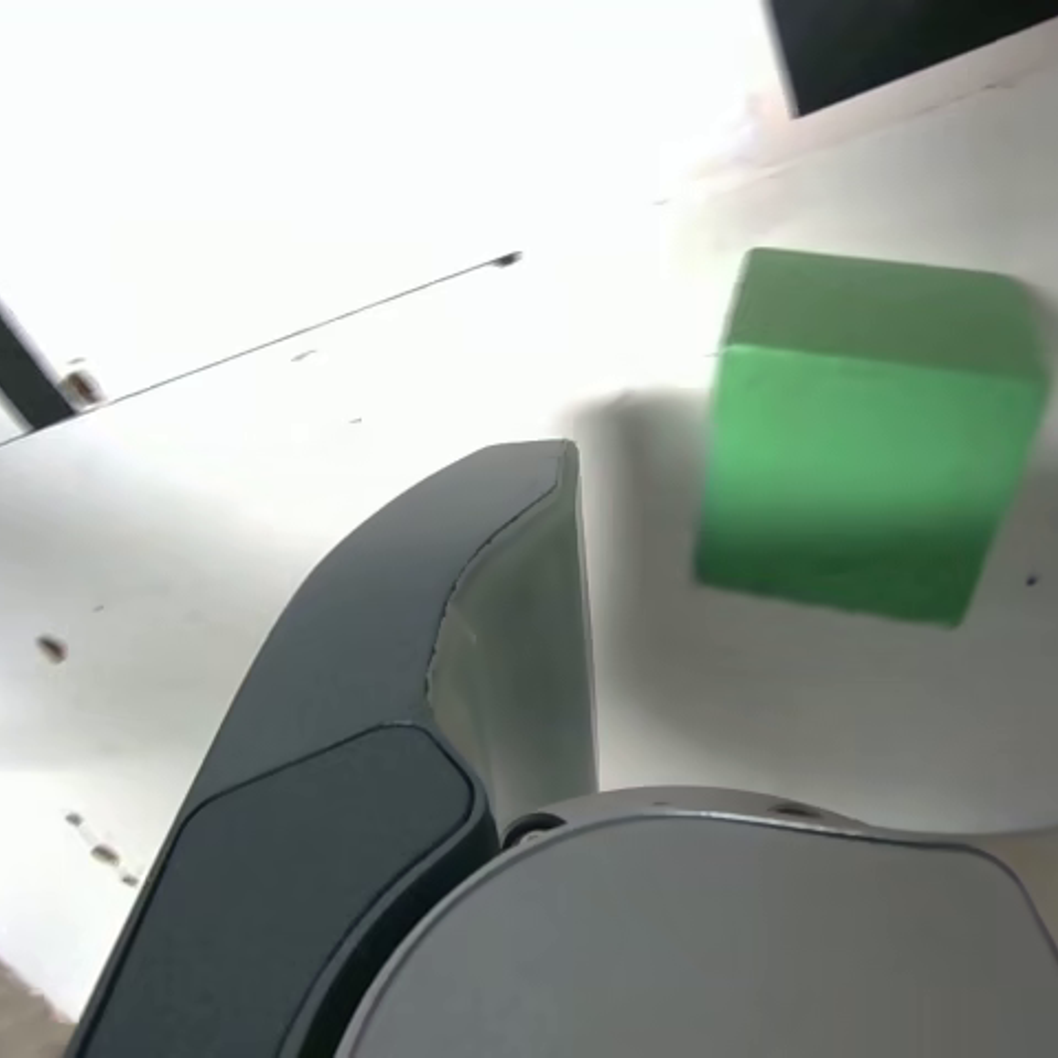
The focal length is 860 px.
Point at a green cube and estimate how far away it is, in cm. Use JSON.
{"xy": [873, 437], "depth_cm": 10.8}
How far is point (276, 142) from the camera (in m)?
0.150
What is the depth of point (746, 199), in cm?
13.5
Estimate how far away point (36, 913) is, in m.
0.386
